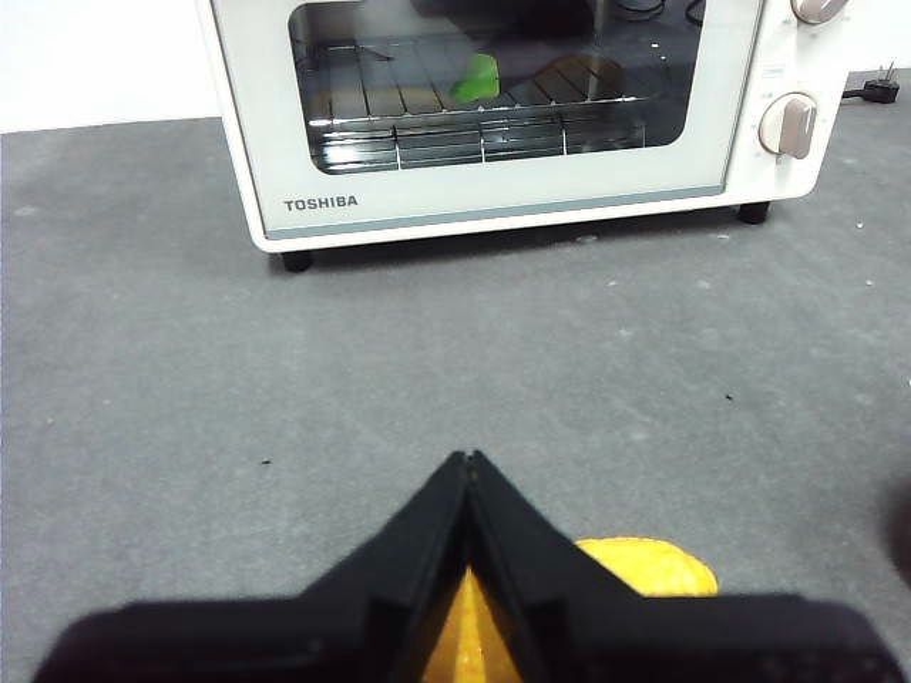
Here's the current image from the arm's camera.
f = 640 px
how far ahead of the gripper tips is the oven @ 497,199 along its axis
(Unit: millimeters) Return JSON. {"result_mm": 300}
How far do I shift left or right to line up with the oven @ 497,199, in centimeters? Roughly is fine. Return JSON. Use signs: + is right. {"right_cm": 2}
